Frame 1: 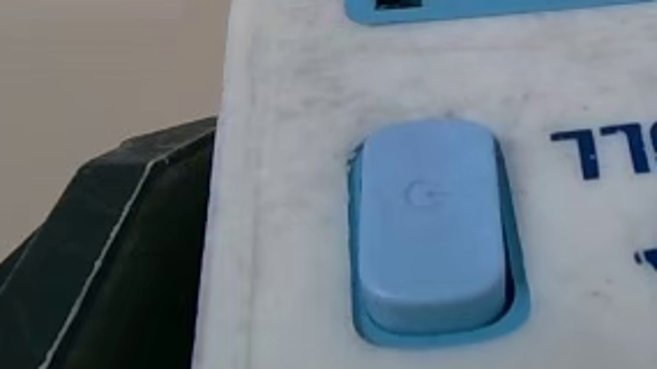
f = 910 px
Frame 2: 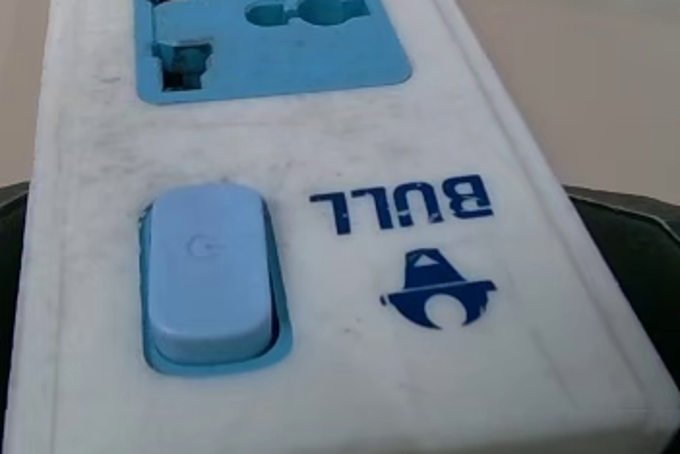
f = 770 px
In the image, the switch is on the left.
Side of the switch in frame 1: right.
